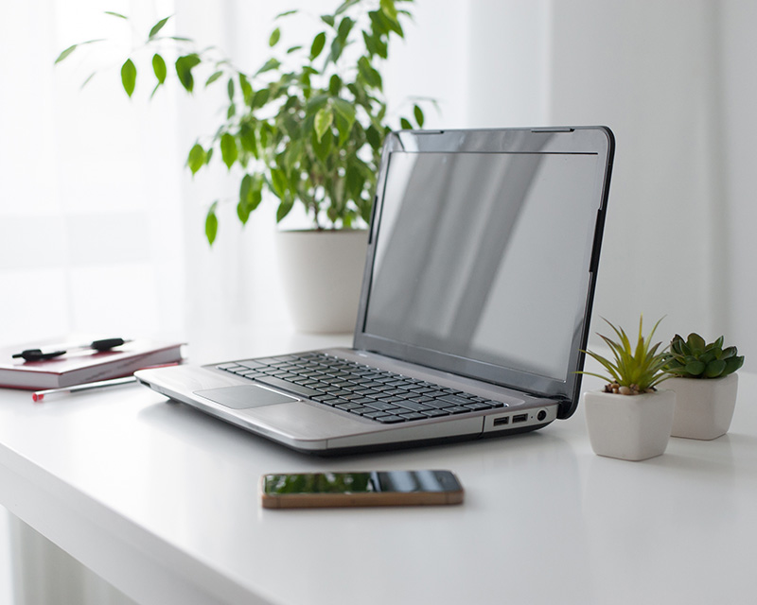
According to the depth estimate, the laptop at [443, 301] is 120 centimeters from the camera.
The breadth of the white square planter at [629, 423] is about 6 centimeters.
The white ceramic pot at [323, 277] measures 12 centimeters across.
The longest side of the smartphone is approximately 13 centimeters.
